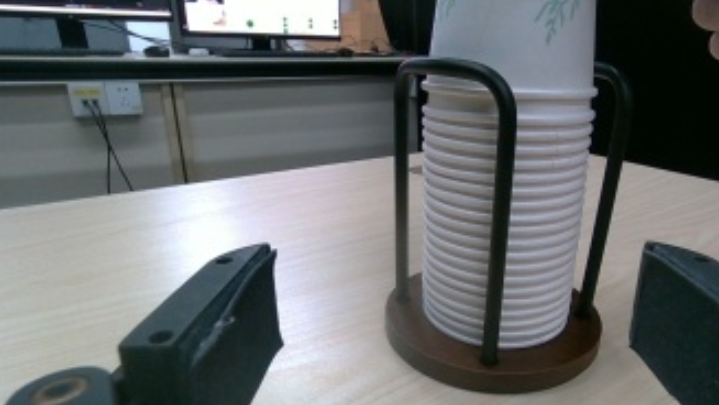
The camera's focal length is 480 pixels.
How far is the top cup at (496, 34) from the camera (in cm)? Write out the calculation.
Real span ≈ 6.1 cm
Edge pixels: (434, 34), (594, 34)
Span in the image = 594 - 434 = 160 px
Distance = focal length · real span / span in the image = 480 · 6.1 / 160 = 18.3 cm
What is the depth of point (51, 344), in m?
0.23
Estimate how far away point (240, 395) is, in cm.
8.1
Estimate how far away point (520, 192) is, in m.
0.18
